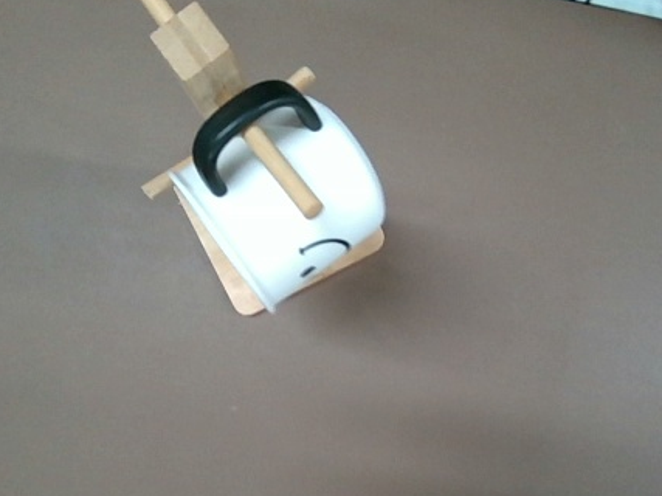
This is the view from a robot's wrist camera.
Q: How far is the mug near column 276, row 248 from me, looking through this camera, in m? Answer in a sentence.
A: The mug near column 276, row 248 appears at a camera distance of 0.307 m.
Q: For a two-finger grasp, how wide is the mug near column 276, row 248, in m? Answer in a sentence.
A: The estimated width of the mug near column 276, row 248 is 0.088 m.
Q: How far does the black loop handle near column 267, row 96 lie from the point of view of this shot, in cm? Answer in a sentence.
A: The black loop handle near column 267, row 96 lies at roughly 26.8 cm from the camera.
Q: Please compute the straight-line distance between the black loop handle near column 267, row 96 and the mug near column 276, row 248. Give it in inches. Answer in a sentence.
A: A string stretched from the black loop handle near column 267, row 96 to the mug near column 276, row 248 would measure 2.9 in.
